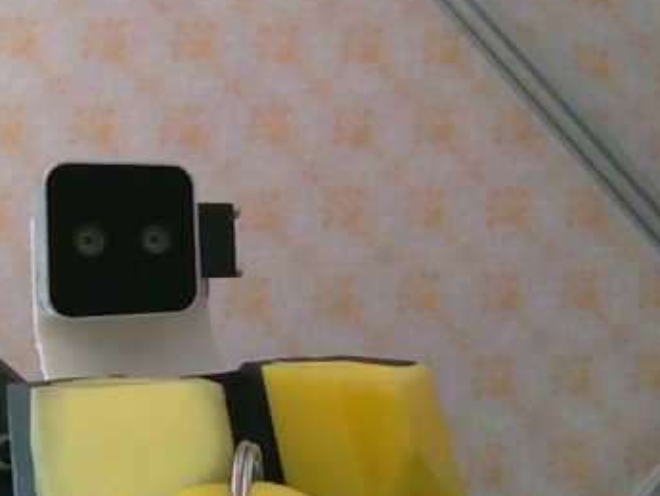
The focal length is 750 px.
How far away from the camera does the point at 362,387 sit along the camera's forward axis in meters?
0.138

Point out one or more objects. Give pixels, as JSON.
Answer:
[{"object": "keyring", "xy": [245, 464]}]

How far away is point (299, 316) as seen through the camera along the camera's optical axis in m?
0.800

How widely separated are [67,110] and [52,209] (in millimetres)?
627

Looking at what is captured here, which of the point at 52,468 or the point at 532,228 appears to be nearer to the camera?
the point at 52,468

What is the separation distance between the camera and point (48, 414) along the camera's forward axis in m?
0.120

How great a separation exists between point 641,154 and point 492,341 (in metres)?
0.259

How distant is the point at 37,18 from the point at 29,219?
216 millimetres

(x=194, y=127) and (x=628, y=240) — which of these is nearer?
(x=194, y=127)

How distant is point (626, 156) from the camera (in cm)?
86.4

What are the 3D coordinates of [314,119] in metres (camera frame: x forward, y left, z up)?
(0.822, 0.018, 0.140)

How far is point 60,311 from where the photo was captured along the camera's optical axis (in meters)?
0.185

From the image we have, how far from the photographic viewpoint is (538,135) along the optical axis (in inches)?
34.47

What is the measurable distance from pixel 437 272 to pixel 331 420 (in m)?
0.703

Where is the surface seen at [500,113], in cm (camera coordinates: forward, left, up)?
(86.8, -19.0, 15.1)

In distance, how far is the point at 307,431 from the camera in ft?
0.499

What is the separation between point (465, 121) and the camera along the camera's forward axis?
859mm

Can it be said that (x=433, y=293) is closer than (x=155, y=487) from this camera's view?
No
